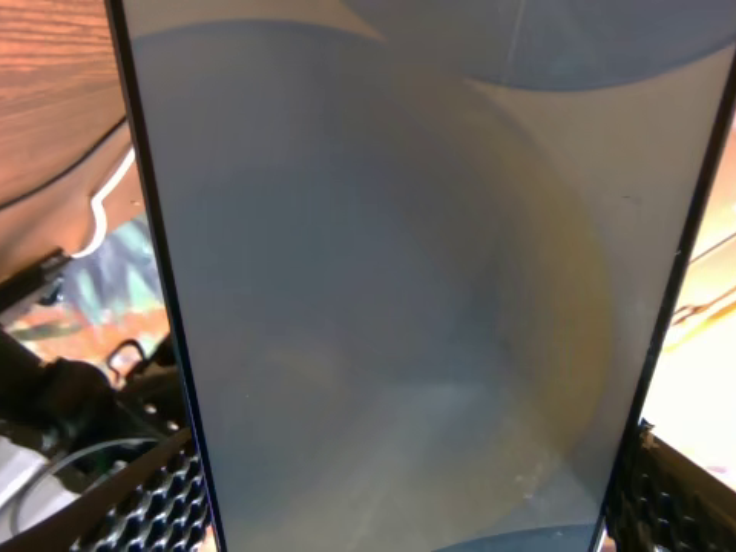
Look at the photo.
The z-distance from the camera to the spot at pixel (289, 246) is 7 cm.
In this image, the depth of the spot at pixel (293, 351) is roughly 8 cm.
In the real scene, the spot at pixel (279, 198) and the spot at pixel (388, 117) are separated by 2 cm, point to point.
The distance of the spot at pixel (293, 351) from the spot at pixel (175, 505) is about 3 cm.
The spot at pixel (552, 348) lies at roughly 8 cm from the camera.
